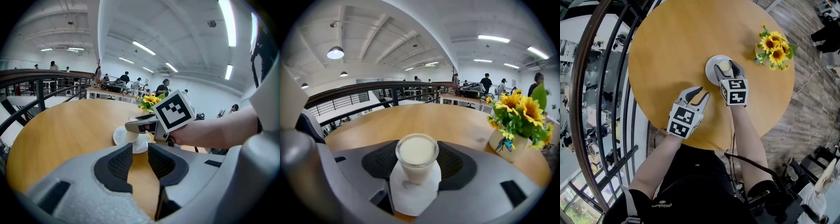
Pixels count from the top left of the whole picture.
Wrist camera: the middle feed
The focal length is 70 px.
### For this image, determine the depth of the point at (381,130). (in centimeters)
Roughly 24.1 cm.

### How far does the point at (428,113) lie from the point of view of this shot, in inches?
Roughly 16.2 in.

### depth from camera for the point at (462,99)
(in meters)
Roughly 0.952 m.

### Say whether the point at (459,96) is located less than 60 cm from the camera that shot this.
No.

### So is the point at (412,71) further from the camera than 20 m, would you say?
No.

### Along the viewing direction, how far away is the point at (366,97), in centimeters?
Roughly 514.5 cm.

